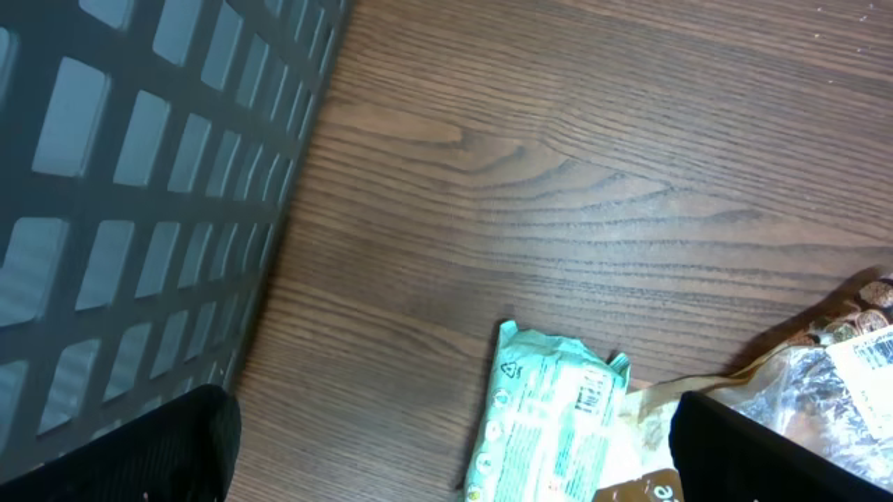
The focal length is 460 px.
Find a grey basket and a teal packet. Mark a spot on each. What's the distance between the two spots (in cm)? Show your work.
Grey basket: at (162, 91), depth ≈ 13.0 cm
Teal packet: at (556, 391), depth ≈ 25.7 cm
Gap in the image plane ≈ 19.1 cm
Depth gap = 25.7 − 13.0 = 12.7 cm
Straight-line distance = √(gap in the image plane² + depth gap²) = √(19.1² + 12.7²) = 22.9 cm
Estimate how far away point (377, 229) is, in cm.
28.6
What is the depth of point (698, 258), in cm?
27.3
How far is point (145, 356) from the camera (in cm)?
16.5
